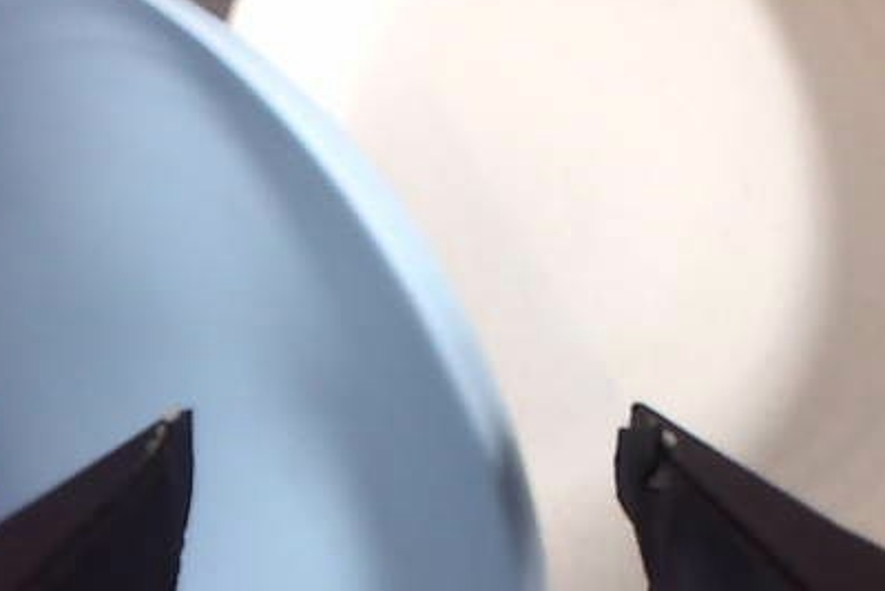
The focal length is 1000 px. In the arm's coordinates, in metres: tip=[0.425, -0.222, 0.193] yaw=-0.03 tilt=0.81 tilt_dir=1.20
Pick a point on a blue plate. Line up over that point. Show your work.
Blue plate: at (85, 306)
Spot straight below the gripper: (299, 505)
Error right in the picture ≈ -0.043 m
Error up in the picture ≈ 0.041 m
Picture right, in the arm's axes = (cos(yaw), sin(yaw)) = (cos(-0.03), sin(-0.03)) = (1.000, -0.030)
Picture up, in the arm's axes = (-sin(yaw), cos(yaw)) = (0.030, 1.000)
Move = error right · picture right + error up · picture up = -0.043 · (1.000, -0.030) + 0.041 · (0.030, 1.000) = (-0.042, 0.042) m
New position = tip + move = (0.425, -0.222) + (-0.042, 0.042) = (0.383, -0.180) m
Length of the move = √((-0.042)² + 0.042²) = 0.059 m
Lined up before moving (within 0.02 m)? 0.059 ≥ 0.02, so no
